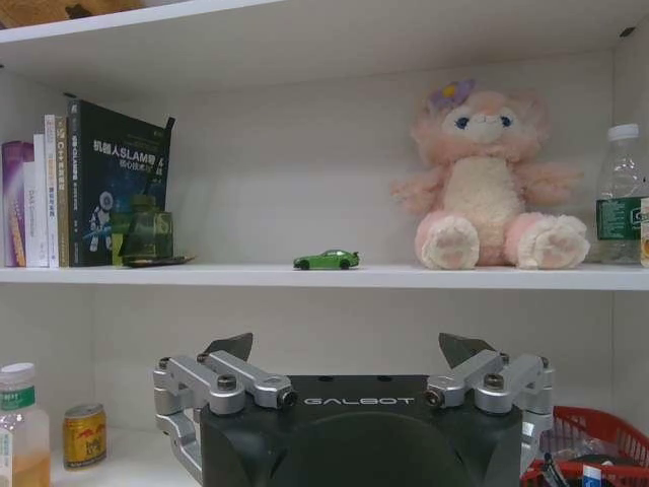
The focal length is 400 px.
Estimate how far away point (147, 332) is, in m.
0.80
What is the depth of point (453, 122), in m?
0.56
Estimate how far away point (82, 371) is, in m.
0.80
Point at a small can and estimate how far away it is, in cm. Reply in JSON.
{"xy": [82, 434], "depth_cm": 66.8}
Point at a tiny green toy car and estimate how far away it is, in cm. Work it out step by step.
Pixel: (327, 260)
Opposite edges: (294, 260), (359, 260)
Span in the image = 359 - 294 = 65 px
True span ≈ 8.0 cm
Distance from the camera = focal length · true span / span in the image = 400 · 8.0 / 65 = 49.2 cm
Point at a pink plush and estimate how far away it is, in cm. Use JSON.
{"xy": [488, 183], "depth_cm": 52.4}
